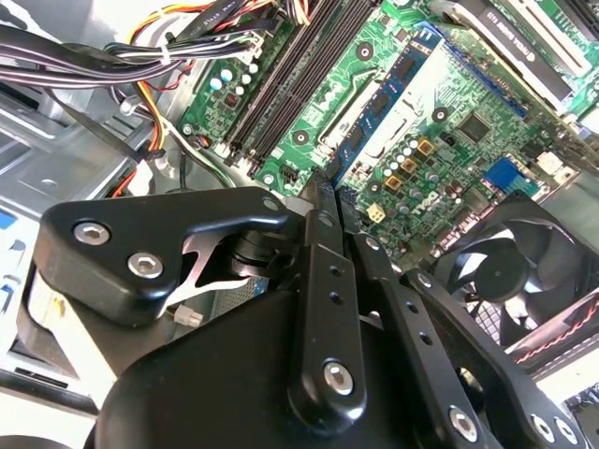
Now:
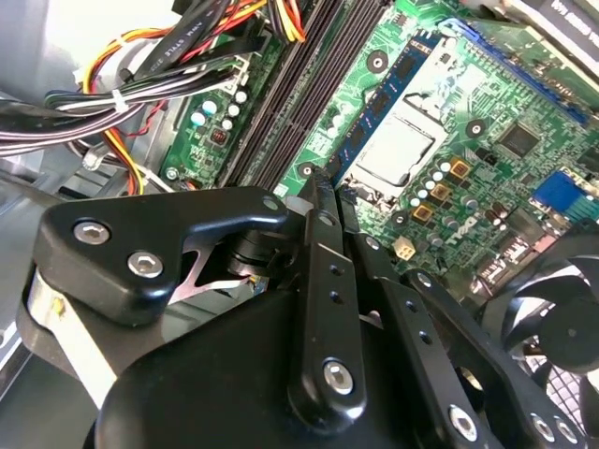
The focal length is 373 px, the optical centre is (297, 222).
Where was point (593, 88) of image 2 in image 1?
[518, 81]
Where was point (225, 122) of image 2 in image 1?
[238, 88]
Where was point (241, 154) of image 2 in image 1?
[247, 117]
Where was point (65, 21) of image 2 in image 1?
out of view
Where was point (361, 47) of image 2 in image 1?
[352, 38]
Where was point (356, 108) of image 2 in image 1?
[344, 88]
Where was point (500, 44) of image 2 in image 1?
[458, 45]
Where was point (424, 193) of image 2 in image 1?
[395, 165]
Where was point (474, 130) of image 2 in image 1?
[439, 116]
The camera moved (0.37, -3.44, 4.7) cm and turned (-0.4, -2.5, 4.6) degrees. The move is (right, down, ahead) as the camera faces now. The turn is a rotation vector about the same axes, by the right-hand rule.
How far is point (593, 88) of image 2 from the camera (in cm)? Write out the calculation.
In image 1: (518, 81)
Lens distortion: small
With the camera's turn undone = (518, 81) rotated by (0.4, 2.5, -4.6) degrees = (529, 56)
Disparity in x = 529 − 593 = -64 px
Pixels from centre = 529 − 297 = 232 px
Depth = (focal length × move right − pixels from centre × move ahead) / disparity = (373 × 0.37 − 232 × 4.7) / (-64) = (138.01 − 1090.4) / (-64) = -952.39 / (-64) = 14.9 cm
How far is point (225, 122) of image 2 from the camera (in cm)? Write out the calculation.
In image 1: (238, 88)
Lens distortion: small
With the camera's turn undone = (238, 88) rotated by (0.4, 2.5, -4.6) degrees = (244, 90)
Disparity in y = 90 − 122 = -32 px
Pixels from centre = 90 − 222 = -132 px
Depth = (focal length × move down − pixels from centre × move ahead) / disparity = (373 × (-3.44) − (-132) × 4.7) / (-32) = (-1283.12 − (-620.4)) / (-32) = -662.72 / (-32) = 20.7 cm
